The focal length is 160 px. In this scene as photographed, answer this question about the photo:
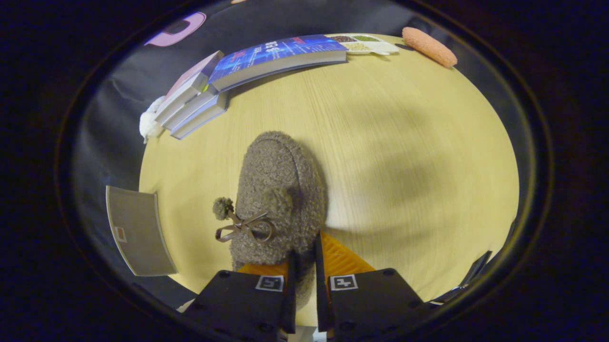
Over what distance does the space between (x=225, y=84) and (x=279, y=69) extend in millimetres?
104

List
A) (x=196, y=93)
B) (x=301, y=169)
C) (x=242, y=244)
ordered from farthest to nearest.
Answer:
(x=196, y=93) → (x=301, y=169) → (x=242, y=244)

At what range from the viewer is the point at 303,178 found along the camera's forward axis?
0.427ft

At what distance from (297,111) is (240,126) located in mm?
97

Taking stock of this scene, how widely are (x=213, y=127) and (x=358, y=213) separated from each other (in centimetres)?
29.5

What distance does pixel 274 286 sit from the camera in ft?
0.196

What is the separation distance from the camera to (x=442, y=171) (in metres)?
0.139

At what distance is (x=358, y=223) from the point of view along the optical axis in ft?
0.503

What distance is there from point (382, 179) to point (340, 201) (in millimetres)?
54

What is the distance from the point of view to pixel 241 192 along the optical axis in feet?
0.417

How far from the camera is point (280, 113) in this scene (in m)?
0.214

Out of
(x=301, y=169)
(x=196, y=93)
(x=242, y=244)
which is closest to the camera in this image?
(x=242, y=244)

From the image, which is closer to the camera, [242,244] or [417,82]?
[242,244]

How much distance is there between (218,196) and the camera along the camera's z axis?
20.5cm

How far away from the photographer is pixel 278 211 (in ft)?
0.351

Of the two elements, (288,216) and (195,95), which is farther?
(195,95)

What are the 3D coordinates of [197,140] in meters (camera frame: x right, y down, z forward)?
(-0.224, -0.085, 0.249)

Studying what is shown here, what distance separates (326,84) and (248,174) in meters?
0.203

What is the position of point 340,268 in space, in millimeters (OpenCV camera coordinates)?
(20, 66, 81)

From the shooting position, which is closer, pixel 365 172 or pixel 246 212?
pixel 246 212

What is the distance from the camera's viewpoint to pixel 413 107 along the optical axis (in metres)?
0.166

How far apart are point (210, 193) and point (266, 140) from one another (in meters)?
0.151

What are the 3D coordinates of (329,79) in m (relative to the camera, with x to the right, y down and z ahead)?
(0.035, -0.189, 0.211)
